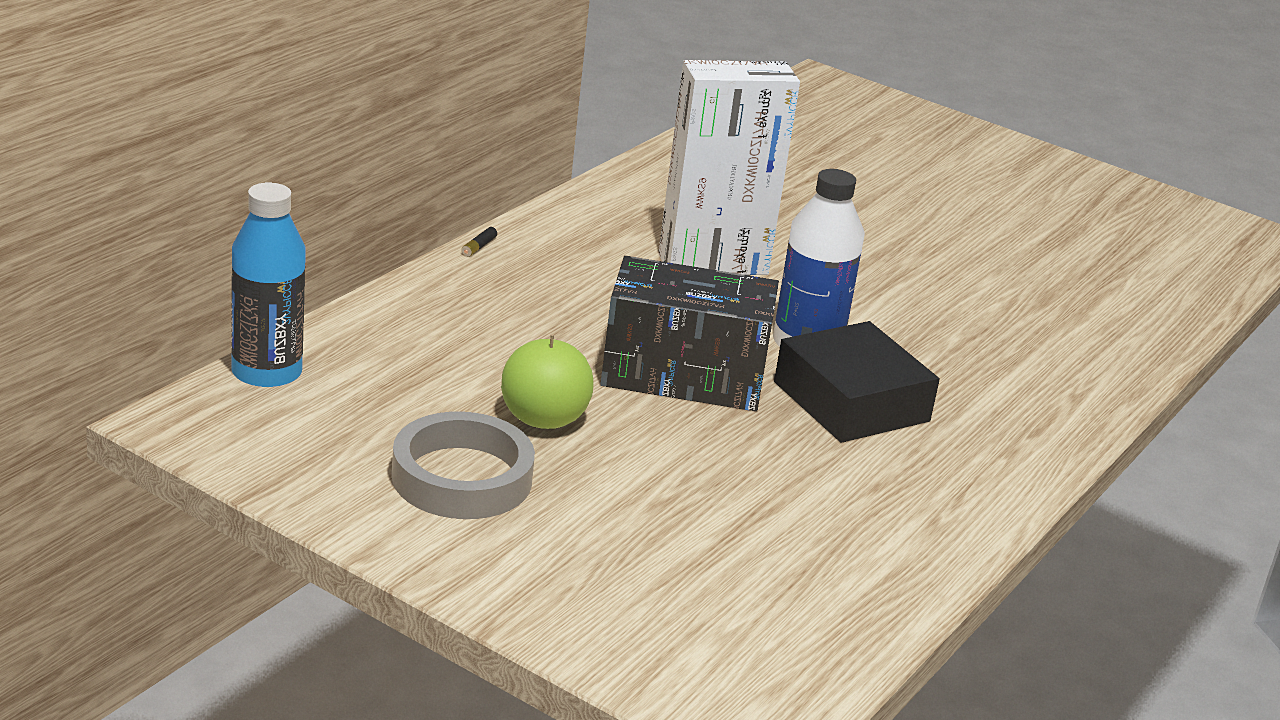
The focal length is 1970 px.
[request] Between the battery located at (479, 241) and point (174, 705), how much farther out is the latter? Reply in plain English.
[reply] Point (174, 705) sits 39 cm further back.
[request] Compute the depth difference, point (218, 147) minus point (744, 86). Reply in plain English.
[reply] by 25 cm
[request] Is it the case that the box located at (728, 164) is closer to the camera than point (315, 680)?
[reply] Yes
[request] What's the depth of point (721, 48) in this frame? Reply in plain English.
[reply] Maybe 383 cm.
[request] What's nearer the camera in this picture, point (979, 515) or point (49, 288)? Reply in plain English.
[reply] Pretty sure it's point (979, 515).
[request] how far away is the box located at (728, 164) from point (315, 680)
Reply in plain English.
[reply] About 82 cm, straight-line.
